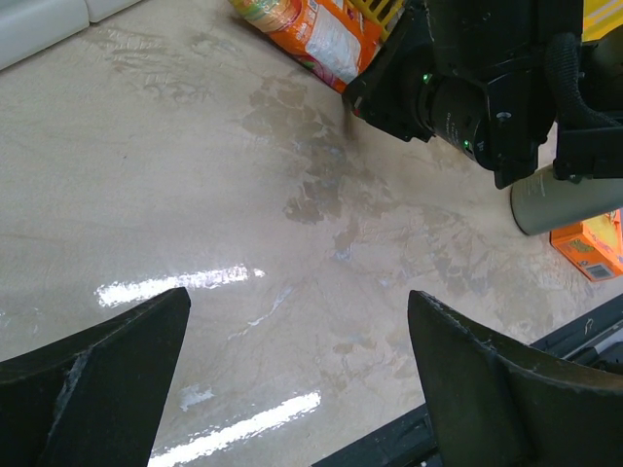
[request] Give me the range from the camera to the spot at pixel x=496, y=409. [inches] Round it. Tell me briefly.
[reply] 3 in, roughly.
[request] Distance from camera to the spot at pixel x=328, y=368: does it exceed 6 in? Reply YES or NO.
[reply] YES
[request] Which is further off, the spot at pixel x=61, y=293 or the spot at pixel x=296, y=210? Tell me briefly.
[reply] Probably the spot at pixel x=296, y=210.
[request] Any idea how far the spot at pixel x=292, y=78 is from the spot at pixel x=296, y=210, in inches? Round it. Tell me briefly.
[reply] Looks like 5 in.
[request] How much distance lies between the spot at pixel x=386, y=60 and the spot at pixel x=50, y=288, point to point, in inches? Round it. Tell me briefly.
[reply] Estimated: 11 in.
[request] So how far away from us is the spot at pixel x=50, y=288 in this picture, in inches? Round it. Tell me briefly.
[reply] That's 8 in.
